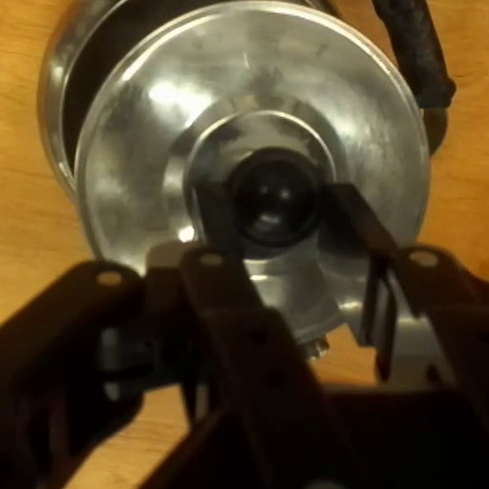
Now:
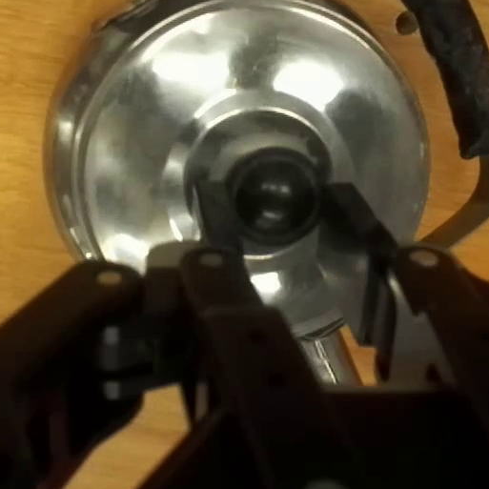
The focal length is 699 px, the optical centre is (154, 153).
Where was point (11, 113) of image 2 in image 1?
[0, 52]
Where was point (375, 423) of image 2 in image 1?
on the gripper
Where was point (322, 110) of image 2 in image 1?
moved
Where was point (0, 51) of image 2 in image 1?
out of view
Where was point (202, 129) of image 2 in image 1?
moved
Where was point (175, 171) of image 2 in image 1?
moved
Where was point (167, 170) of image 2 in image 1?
moved
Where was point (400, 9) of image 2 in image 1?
out of view
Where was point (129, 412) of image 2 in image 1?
on the gripper
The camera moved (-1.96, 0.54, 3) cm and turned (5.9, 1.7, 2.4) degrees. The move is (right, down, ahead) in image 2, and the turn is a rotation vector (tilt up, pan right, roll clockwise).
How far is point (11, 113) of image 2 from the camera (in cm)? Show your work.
Same point in image 1: (0, 52)
Lens distortion: small
Without the rotation = (0, 52) rotated by (-5.9, -1.7, -2.4) degrees = (-23, 131)
Parallax in x = -23 - 11 = -34 px
Pixels from centre = -23 - 154 = -177 px
Depth = (focal length · move right - pixels from centre · move ahead) / parallax = (699 · (-1.96) - (-177) · 3) / (-34) = (-1370.04 - (-531)) / (-34) = -839.04 / (-34) = 24.7 cm
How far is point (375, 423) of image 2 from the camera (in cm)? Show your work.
Same point in image 1: it moves with the camera, so can't triangulate
Depth ≈ 8.9 cm
